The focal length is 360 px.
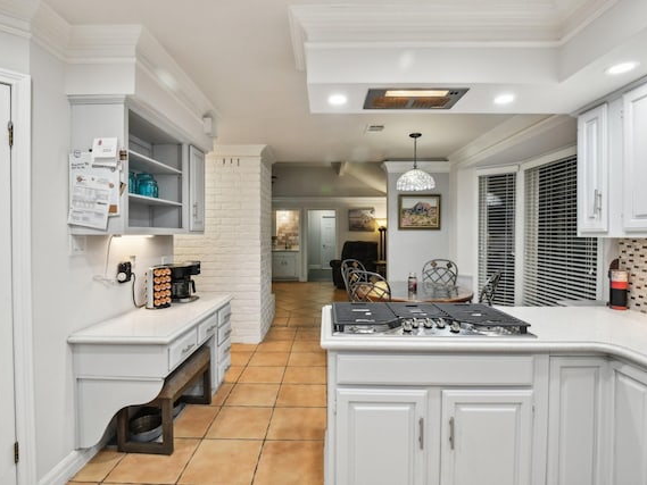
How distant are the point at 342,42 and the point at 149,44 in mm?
1092

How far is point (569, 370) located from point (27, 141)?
8.74 feet

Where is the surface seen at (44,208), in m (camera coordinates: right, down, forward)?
(-1.38, -0.17, 1.80)

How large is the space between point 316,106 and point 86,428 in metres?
2.22

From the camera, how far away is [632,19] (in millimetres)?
1410

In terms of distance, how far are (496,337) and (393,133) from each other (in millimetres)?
2731

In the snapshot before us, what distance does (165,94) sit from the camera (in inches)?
93.3

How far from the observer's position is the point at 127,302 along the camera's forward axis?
2.53m

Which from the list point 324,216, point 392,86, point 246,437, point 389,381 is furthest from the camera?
point 324,216

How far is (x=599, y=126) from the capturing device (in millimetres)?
2060

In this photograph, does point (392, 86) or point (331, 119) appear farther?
point (331, 119)

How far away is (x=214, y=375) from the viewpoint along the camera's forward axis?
2.87m

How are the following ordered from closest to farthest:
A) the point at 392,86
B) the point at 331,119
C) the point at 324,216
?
1. the point at 392,86
2. the point at 331,119
3. the point at 324,216

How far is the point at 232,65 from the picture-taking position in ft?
7.61

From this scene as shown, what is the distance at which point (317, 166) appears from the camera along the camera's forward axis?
29.8 feet

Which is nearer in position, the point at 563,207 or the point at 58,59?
the point at 58,59

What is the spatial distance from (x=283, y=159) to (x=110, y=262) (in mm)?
3153

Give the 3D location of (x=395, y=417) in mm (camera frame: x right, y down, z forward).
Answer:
(307, 752, 1568)

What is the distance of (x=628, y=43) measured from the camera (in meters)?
1.47

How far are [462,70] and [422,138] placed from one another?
2243 mm

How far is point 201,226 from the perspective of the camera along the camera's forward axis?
315 cm

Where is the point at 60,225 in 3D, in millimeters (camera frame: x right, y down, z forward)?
(-1375, -89, 1903)

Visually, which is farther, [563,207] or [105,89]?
[563,207]
